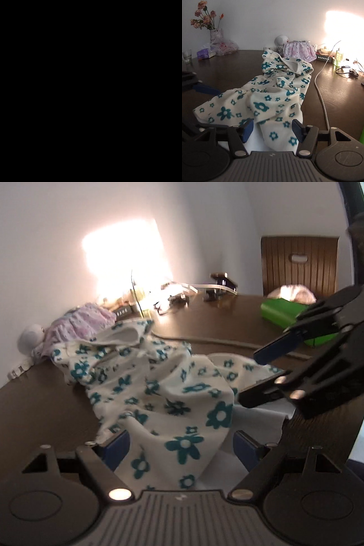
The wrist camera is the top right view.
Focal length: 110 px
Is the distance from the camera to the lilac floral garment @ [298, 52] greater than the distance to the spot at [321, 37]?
Nope
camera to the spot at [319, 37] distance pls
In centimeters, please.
It's 67.3 cm away.
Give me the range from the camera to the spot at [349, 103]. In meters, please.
Roughly 0.274 m from the viewpoint.
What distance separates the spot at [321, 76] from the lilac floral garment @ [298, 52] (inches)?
I'd say 7.6 in.
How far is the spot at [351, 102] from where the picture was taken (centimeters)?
27.7 cm from the camera.
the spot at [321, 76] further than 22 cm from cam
Yep
